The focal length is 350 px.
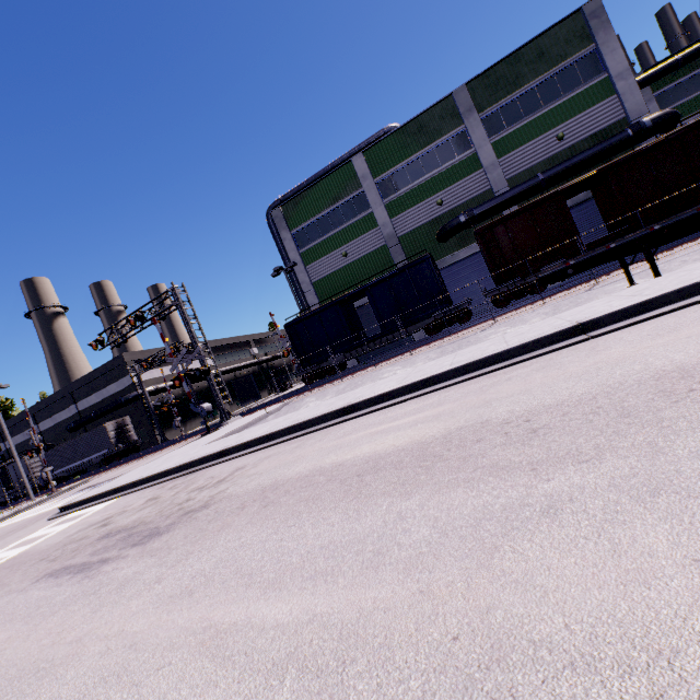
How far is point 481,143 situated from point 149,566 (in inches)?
1097

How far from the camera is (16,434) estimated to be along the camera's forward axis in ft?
159

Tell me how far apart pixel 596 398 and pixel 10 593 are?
8.38 meters

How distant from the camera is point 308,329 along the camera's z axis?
24.5m

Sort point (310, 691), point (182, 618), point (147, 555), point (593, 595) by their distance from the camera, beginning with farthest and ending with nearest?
1. point (147, 555)
2. point (182, 618)
3. point (310, 691)
4. point (593, 595)

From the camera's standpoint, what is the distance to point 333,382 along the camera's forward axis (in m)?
20.7

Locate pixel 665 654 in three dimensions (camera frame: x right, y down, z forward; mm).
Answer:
(1065, 1028, 1182)

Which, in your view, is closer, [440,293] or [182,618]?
[182,618]

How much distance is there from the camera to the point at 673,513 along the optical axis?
68.4 inches

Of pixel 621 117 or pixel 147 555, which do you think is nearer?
pixel 147 555

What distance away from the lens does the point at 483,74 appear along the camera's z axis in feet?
76.1

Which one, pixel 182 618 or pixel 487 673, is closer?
pixel 487 673

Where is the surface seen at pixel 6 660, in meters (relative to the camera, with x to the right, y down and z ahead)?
(-3.09, 2.79, 3.14)

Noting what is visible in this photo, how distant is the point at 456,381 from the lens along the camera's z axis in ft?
22.6

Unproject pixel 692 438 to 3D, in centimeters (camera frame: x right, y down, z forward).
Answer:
(221, 57, 226)

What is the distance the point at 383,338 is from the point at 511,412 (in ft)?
61.8

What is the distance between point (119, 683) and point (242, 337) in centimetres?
5793

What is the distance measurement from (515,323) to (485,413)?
35.5ft

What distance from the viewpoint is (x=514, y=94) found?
895 inches

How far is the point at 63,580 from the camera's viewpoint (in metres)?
4.80

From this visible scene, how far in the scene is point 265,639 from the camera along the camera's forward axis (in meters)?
2.04

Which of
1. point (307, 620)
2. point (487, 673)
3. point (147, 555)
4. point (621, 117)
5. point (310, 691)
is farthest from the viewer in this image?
point (621, 117)

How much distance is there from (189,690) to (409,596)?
1291mm
